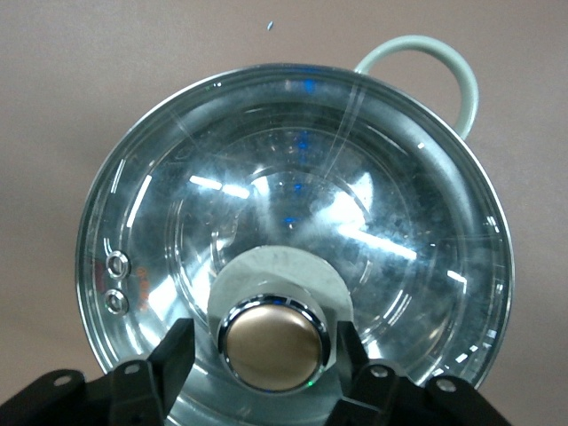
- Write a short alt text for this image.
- A black gripper reaching for the knob of a glass pot lid, seen from above.
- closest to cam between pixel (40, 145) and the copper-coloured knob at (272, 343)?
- the copper-coloured knob at (272, 343)
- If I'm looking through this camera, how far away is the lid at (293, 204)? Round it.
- 0.20 m
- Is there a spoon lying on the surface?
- No, there is no spoon in view.
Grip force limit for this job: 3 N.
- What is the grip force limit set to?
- 3 N
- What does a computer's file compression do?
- It makes files take up less storage space by encoding their data more efficiently.
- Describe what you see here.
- A pot with a clear glass lid and a pale green loop handle sits on a plain brownish surface, with black gripper fingers on either side of the lid's knob.
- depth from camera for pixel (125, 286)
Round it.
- 0.20 m
